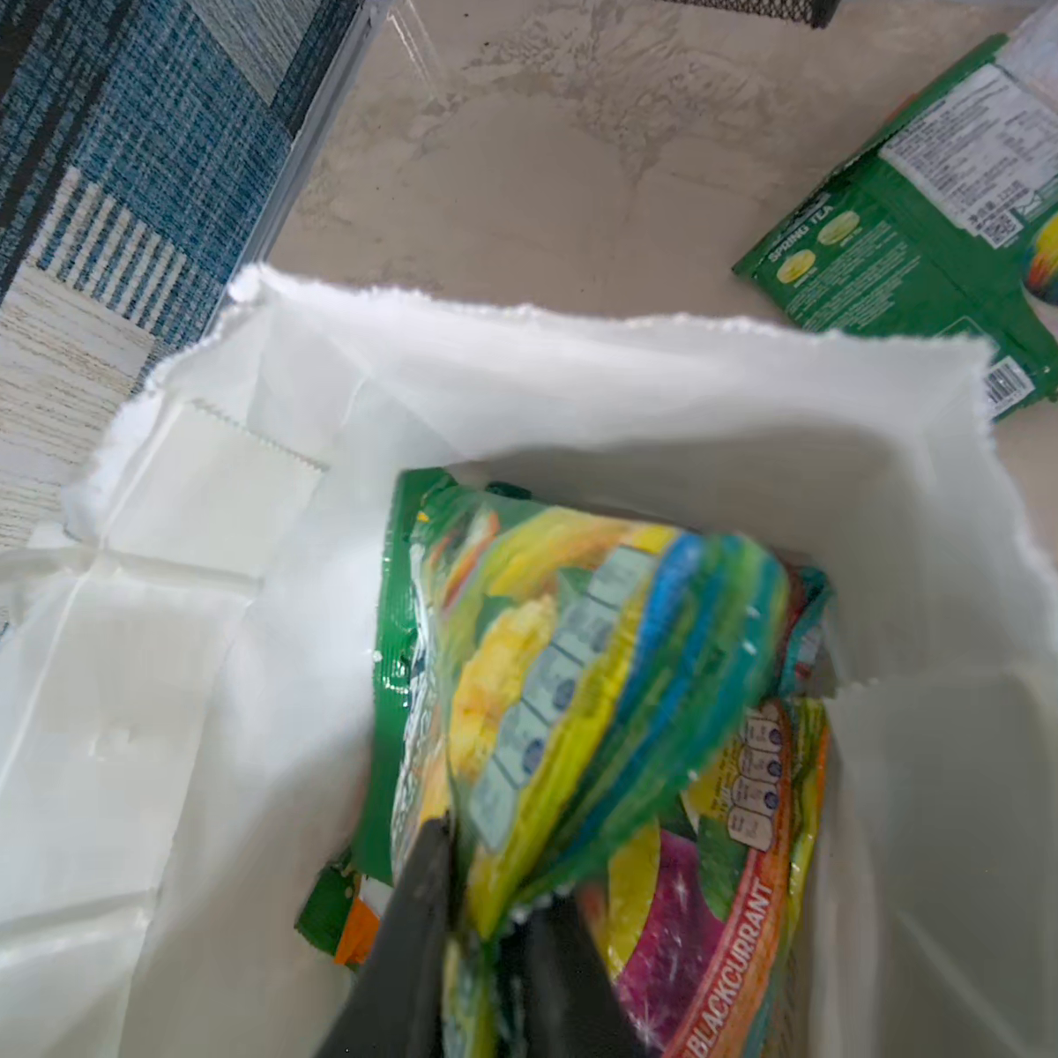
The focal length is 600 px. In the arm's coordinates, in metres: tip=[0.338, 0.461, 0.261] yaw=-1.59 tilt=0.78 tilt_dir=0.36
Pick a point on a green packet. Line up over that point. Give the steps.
Green packet: pixel (981, 229)
Spot straight below the gripper: (632, 736)
Offset right in the picture ~ 0.173 m
Offset up in the picture ~ 0.213 m
Picture right, in the arm's axes = (cos(yaw), sin(yaw)) = (cos(-1.59), sin(-1.59)) = (-0.019, -1.000)
Picture up, in the arm's axes = (-sin(yaw), cos(yaw)) = (1.000, -0.019)
Move = offset right * picture right + offset up * picture up = 0.173 * (-0.019, -1.000) + 0.213 * (1.000, -0.019) = (0.210, -0.177) m
Goal = tip + move = (0.338, 0.461) + (0.210, -0.177) = (0.548, 0.284) m
Length of the move = sqrt(0.210**2 + (-0.177)**2) = 0.275 m
Already lined up (within 0.02 m)? 0.275 >= 0.02, so no
